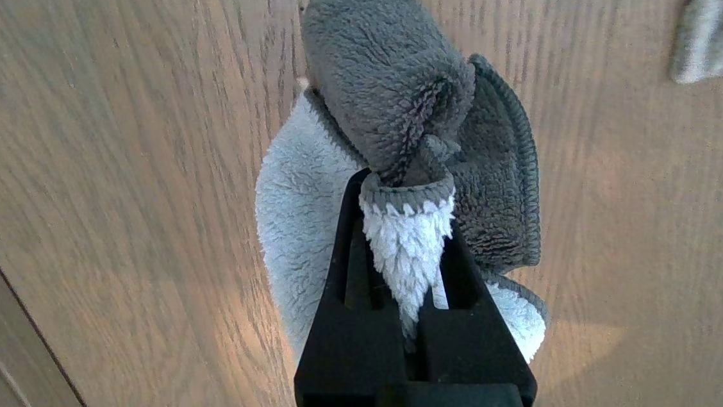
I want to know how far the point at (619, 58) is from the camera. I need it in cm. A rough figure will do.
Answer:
Around 20 cm.
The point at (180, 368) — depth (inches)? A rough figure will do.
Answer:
Around 12 in.
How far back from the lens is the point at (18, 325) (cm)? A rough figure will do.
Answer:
Around 28 cm.
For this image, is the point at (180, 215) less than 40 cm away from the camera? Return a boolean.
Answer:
True
